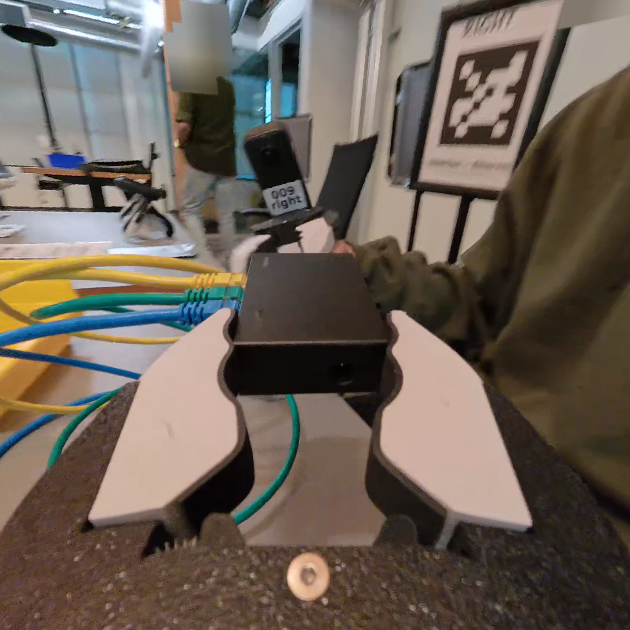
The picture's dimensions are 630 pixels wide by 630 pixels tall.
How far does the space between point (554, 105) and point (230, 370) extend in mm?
2988

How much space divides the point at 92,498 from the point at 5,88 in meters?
7.26

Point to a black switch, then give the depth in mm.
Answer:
[300, 299], 135 mm

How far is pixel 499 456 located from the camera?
2.73 inches

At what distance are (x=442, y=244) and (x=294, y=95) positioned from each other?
3452 millimetres

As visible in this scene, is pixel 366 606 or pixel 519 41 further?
pixel 519 41

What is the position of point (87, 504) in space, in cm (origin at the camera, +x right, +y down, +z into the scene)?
(-4.1, 3.4, 5.9)

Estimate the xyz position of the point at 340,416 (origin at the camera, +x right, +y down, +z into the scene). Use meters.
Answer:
(0.024, 0.102, 0.335)

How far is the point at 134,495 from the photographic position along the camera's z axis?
6.0cm

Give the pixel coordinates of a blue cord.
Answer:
(194,313)

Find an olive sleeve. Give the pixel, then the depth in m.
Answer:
(588, 286), 0.269 m

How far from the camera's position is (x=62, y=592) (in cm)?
4.7

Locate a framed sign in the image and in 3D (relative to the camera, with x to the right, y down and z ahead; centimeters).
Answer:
(486,96), at (30.7, -38.9, 65.6)

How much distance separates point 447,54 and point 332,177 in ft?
2.89

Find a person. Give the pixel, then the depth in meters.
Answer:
(207,140), 2.523 meters

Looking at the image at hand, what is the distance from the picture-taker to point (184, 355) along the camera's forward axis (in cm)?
9.8

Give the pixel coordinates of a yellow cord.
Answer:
(207, 280)

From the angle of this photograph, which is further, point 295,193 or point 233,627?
point 295,193

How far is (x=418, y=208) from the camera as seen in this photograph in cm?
114.6

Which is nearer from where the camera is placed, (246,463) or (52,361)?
(246,463)

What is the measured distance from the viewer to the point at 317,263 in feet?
0.53

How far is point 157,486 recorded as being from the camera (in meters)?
0.06

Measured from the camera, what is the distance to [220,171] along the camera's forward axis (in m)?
2.65
